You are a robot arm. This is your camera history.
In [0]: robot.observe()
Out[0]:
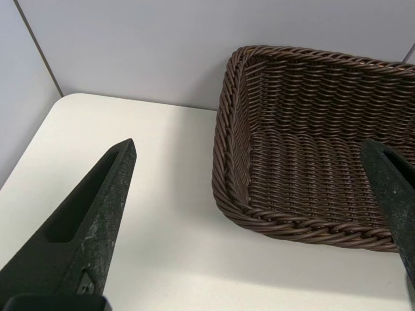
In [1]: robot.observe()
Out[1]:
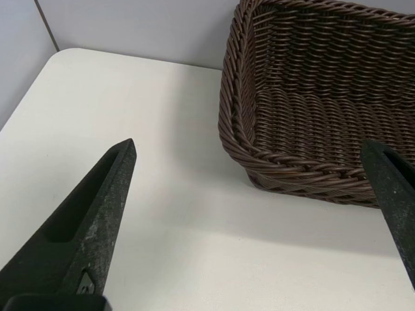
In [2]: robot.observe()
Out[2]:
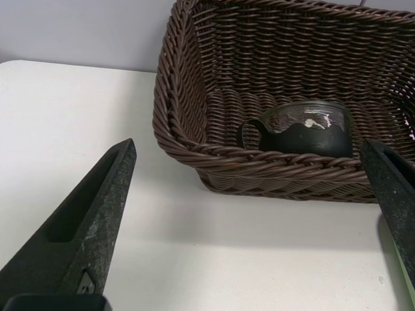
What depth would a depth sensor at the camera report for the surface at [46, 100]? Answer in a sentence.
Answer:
That's 0.335 m.
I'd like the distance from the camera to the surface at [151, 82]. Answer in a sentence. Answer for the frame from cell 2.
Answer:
It's roughly 0.361 m from the lens.
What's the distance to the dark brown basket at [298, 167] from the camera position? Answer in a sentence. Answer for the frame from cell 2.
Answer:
It's about 0.180 m away.
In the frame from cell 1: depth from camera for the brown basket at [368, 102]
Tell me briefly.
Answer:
0.347 m from the camera.
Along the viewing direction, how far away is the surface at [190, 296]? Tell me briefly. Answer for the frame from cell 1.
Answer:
0.240 m or so.
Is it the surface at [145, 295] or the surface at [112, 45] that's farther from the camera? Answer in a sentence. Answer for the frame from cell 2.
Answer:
The surface at [112, 45] is deeper.
